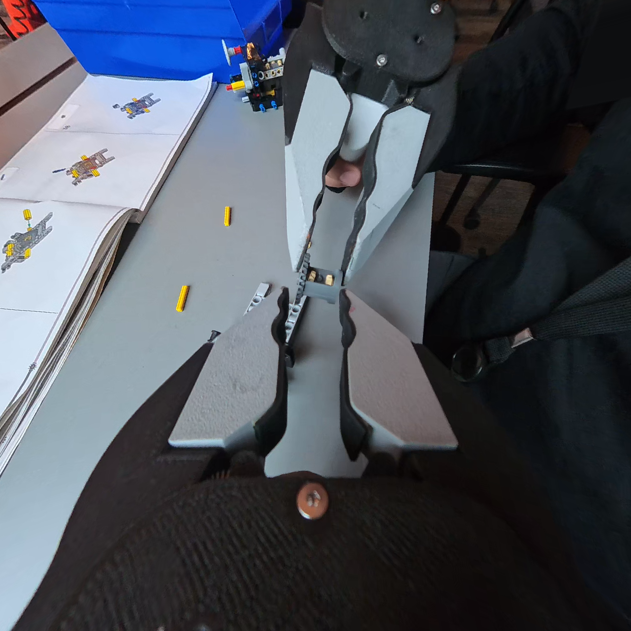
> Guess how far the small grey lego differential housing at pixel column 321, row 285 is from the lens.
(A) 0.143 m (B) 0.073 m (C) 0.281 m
A
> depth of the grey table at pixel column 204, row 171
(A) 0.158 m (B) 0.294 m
B
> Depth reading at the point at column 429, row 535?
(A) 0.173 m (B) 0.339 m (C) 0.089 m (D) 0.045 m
D
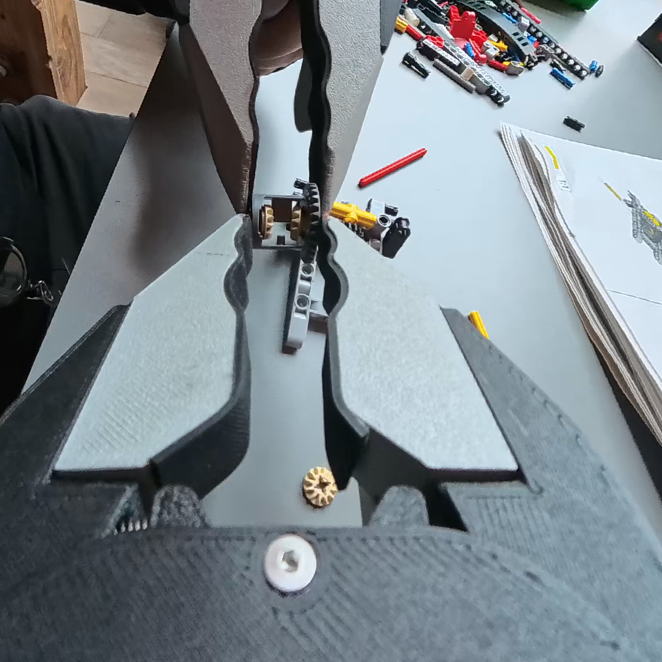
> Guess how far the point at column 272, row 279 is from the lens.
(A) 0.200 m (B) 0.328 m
A
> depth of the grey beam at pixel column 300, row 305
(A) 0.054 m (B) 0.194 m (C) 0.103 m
B
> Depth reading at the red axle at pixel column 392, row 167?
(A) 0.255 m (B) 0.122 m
A
